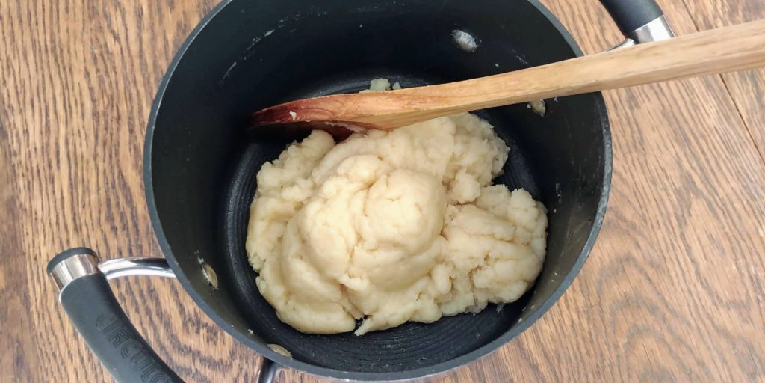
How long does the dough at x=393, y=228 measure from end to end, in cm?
The length of the dough at x=393, y=228 is about 17.0 centimetres.
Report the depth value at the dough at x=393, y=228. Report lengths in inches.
In camera coordinates, the dough at x=393, y=228 has a depth of 15.5 inches.
